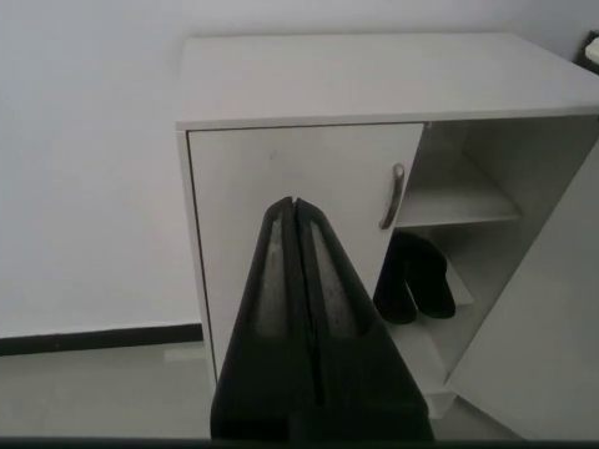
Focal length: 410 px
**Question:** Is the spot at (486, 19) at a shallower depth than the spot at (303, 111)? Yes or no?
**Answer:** no

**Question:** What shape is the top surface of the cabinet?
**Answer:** The top is a flat, roughly rectangular panel.

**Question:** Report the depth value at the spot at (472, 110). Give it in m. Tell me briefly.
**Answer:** Somewhere near 0.458 meters.

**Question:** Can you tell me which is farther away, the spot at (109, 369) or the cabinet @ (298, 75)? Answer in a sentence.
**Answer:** The spot at (109, 369) is further.

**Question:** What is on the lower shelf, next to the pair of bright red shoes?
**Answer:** The shoes there are black, not red.

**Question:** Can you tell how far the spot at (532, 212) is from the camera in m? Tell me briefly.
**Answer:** About 0.692 meters from the camera.

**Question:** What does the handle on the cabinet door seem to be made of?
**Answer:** Metal

